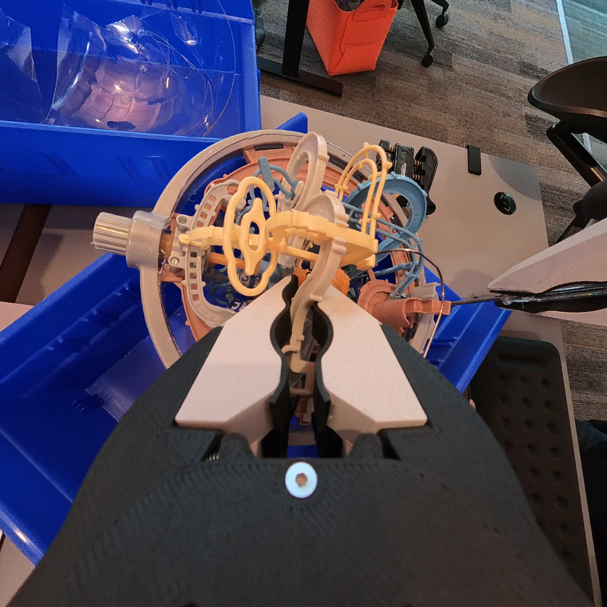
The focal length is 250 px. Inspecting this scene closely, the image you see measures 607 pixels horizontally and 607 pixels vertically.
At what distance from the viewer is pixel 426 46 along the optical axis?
1.56 metres

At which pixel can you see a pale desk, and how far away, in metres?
(486,210), 0.341 metres

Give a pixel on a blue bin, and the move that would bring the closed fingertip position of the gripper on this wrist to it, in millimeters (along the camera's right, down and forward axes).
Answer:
[82,354], offset (-156, 52, 27)

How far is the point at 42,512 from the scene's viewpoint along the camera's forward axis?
120 mm

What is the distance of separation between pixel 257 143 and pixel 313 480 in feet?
0.61

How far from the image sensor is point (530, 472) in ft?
0.81

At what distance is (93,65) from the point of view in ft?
0.73

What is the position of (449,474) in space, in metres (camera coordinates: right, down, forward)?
(0.031, 0.036, 0.053)

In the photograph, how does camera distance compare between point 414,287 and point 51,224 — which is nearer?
point 414,287

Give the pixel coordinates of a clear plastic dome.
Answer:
(131, 82)

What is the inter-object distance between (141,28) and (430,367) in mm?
387

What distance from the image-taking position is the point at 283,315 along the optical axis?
0.332 feet

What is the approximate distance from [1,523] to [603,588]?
0.49 meters

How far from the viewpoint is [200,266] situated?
0.13 metres

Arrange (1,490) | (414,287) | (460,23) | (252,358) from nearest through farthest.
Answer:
(252,358)
(1,490)
(414,287)
(460,23)

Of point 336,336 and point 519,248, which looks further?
point 519,248

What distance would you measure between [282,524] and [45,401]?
21.3cm

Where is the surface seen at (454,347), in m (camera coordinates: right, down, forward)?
(0.112, 0.033, 0.189)

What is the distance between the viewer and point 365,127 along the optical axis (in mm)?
333

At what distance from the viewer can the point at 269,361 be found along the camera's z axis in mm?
80
